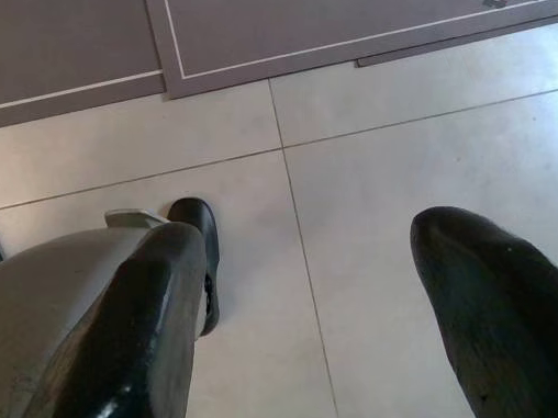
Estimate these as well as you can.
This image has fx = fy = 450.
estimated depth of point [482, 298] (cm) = 7.6
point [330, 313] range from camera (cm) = 65.3
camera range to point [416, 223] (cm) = 10.2
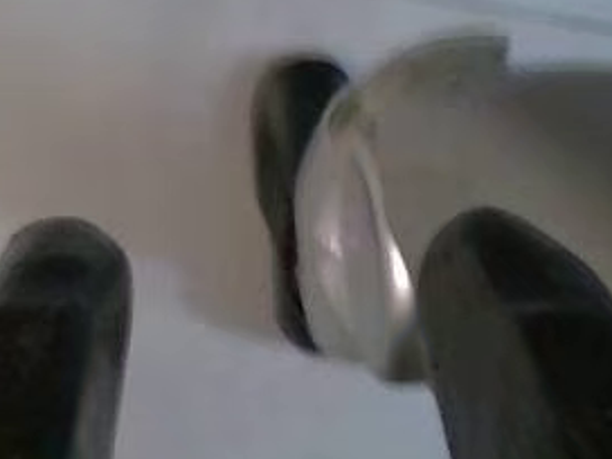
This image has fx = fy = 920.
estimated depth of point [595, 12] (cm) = 60.3
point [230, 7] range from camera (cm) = 56.7
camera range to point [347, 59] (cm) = 58.6
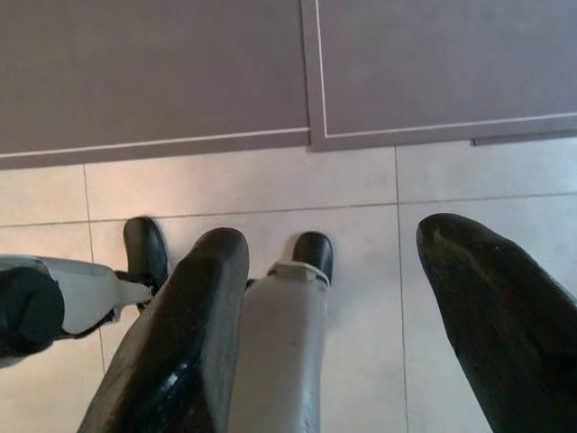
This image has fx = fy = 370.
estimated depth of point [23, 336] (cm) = 33.1
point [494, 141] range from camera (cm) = 58.6
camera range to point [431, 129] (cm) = 59.1
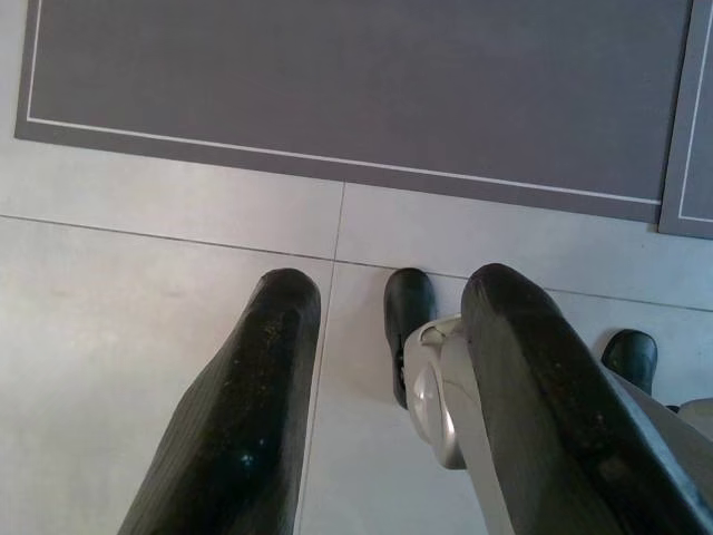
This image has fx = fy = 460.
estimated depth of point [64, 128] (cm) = 62.0
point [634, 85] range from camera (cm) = 59.7
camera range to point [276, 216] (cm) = 63.1
